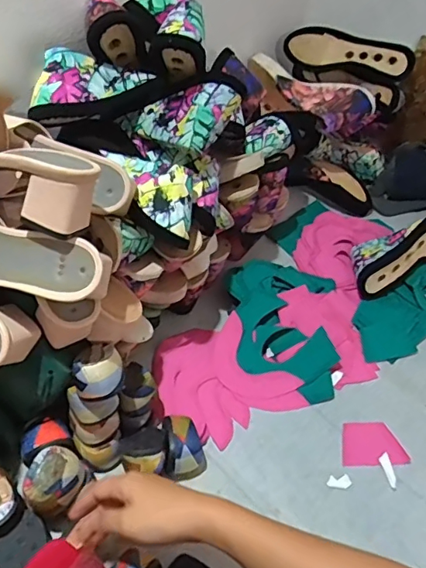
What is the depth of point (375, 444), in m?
0.619
